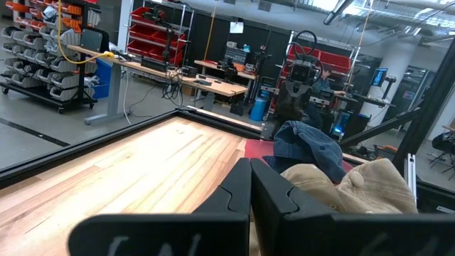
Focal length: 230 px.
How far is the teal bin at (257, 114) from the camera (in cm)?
447.5
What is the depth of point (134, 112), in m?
3.153
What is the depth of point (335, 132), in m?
4.229
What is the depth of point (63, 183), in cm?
35.9
